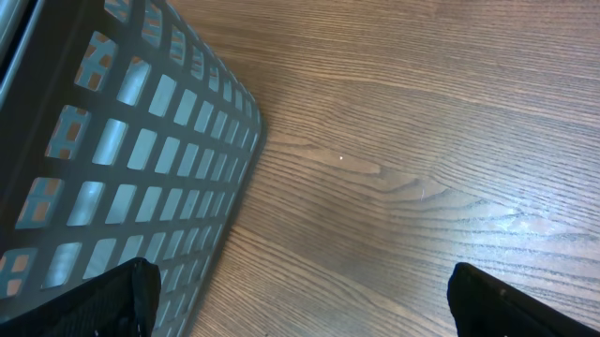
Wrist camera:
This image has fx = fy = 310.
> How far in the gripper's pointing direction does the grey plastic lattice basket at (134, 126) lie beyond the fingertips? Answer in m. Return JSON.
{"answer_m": 0.100}
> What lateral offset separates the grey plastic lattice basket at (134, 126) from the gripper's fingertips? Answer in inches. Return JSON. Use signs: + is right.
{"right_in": -3.8}
